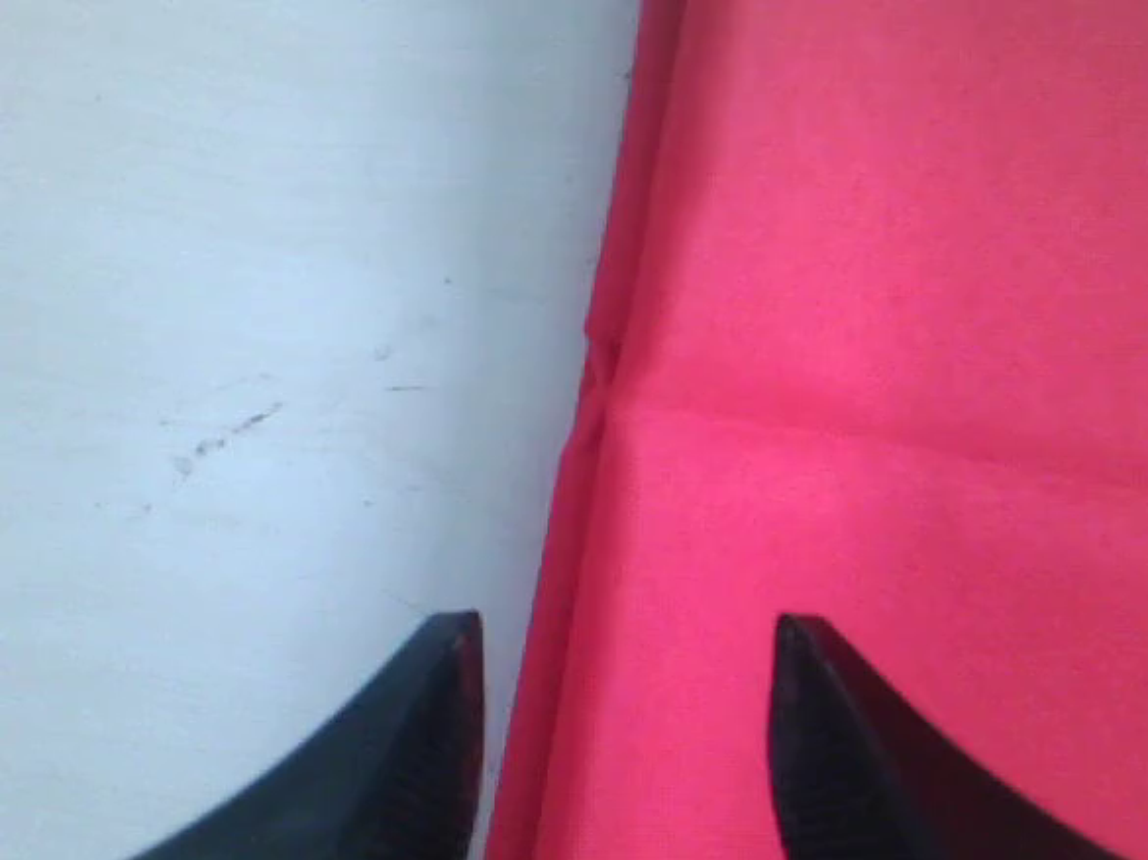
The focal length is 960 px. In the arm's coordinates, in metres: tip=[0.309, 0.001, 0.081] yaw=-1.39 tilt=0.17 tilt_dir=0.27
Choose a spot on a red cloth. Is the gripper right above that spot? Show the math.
Red cloth: at (927, 391)
Going straight down, the gripper lands at: (637, 490)
Error right in the picture ≈ 0.063 m
Error up in the picture ≈ 0.022 m
Picture right, in the arm's axes = (cos(yaw), sin(yaw)) = (cos(-1.39), sin(-1.39)) = (0.180, -0.984)
Picture up, in the arm's axes = (-sin(yaw), cos(yaw)) = (0.984, 0.180)
Move = error right × picture right + error up × picture up = 0.063 × (0.180, -0.984) + 0.022 × (0.984, 0.180) = (0.033, -0.058) m
New position = tip + move = (0.309, 0.001) + (0.033, -0.058) = (0.342, -0.057) m
Distance to move = √(0.033² + (-0.058)²) = 0.067 m
Lined up (within 0.02 m)? 0.067 ≥ 0.02, so no
